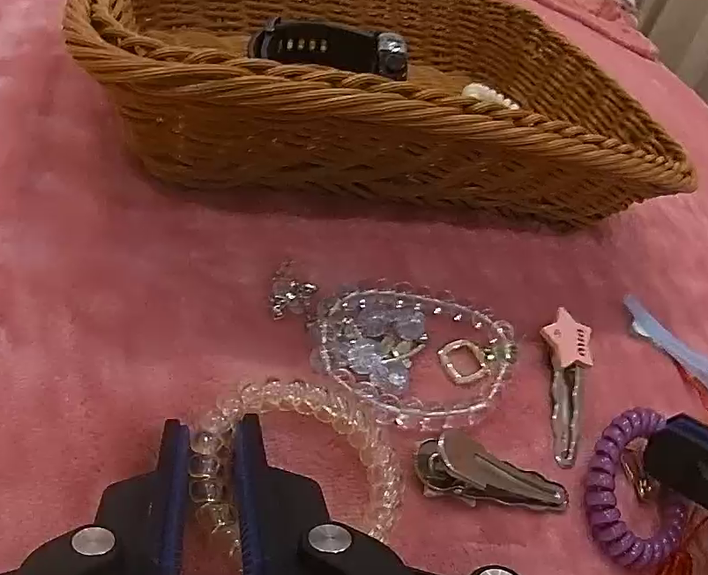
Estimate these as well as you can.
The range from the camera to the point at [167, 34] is twenty-four centimetres.
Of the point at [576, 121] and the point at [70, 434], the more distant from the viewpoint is the point at [576, 121].
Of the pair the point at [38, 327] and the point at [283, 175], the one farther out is the point at [283, 175].
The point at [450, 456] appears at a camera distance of thirteen centimetres.
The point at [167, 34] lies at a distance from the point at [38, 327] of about nineteen centimetres.
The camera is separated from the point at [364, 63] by twenty-two centimetres.
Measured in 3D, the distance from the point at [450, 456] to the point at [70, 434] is nine centimetres.
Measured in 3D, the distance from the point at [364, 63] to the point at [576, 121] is sixteen centimetres.
